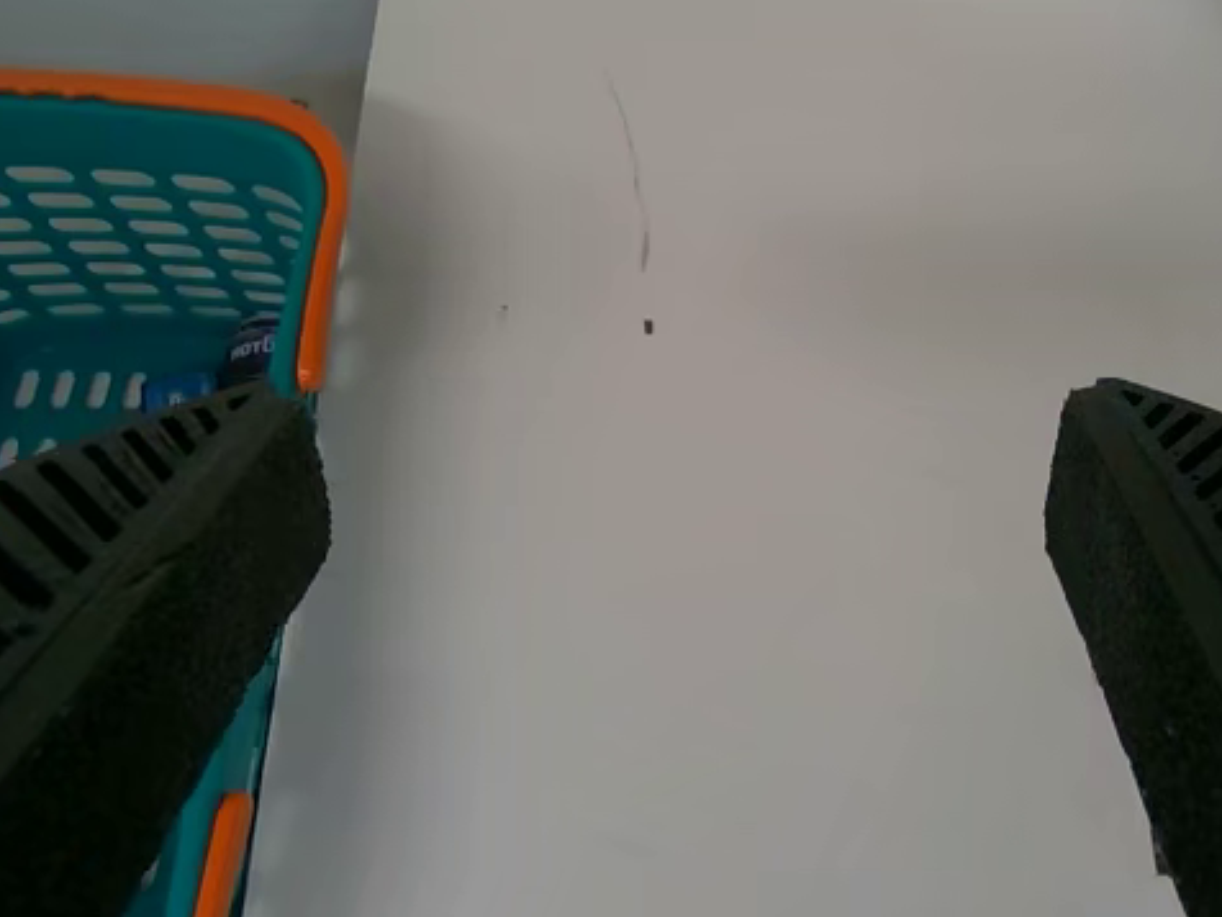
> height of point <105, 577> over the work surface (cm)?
It's 29.9 centimeters up.
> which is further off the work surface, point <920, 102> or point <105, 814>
It's point <105, 814>.
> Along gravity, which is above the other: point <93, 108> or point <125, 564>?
Point <125, 564> is higher.
